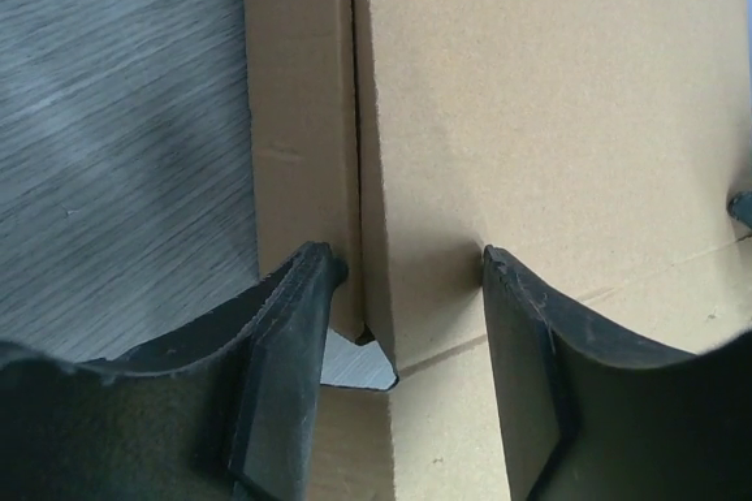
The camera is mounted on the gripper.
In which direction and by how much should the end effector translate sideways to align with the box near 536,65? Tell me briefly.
Roughly 42 millimetres to the right.
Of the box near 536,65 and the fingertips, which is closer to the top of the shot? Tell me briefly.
The box near 536,65 is closer to the top edge than the fingertips.
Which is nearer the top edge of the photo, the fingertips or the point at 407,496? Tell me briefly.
The fingertips are nearer the top of the photo than the point at 407,496.
